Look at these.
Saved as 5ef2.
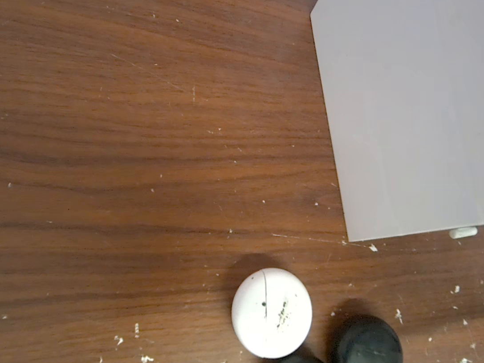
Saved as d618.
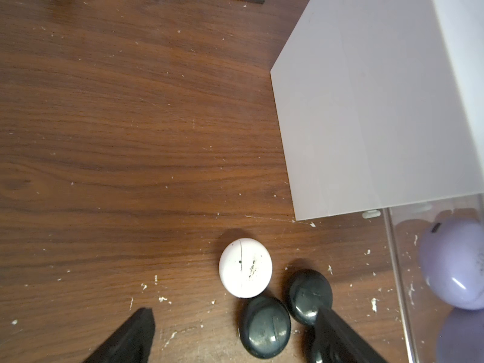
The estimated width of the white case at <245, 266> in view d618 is 49 mm.
